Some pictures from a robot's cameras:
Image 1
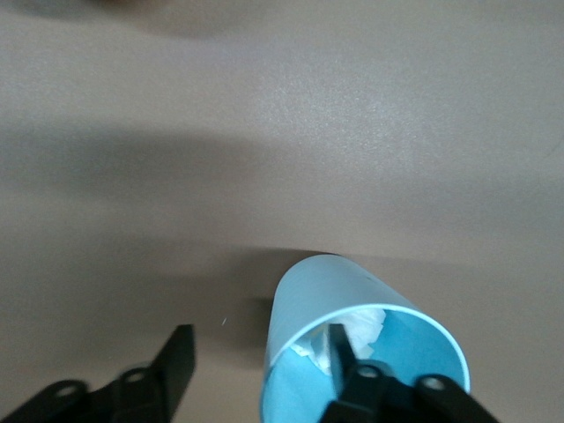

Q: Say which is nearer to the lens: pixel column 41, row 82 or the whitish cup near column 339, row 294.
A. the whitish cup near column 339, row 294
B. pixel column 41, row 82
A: A
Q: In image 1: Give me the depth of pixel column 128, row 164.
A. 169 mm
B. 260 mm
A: A
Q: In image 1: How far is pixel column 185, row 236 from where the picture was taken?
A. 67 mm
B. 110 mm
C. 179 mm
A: C
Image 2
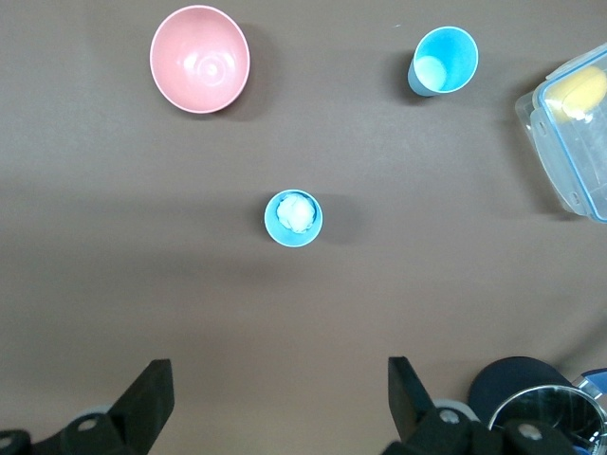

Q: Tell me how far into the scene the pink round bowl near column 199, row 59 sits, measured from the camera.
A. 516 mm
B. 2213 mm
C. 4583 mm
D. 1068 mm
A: A
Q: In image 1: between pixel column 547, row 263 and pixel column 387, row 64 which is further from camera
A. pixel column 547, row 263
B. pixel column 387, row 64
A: A
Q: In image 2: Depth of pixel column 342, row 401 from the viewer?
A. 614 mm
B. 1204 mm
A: A
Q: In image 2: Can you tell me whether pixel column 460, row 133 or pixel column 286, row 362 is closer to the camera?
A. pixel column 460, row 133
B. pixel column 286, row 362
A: A
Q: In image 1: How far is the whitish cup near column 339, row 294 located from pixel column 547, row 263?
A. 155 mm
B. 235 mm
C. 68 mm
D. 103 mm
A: A
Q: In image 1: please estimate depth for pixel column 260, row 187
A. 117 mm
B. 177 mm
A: B
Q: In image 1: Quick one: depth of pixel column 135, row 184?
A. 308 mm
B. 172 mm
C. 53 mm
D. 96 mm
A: B
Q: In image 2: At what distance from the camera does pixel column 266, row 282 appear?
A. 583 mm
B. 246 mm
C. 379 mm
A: A
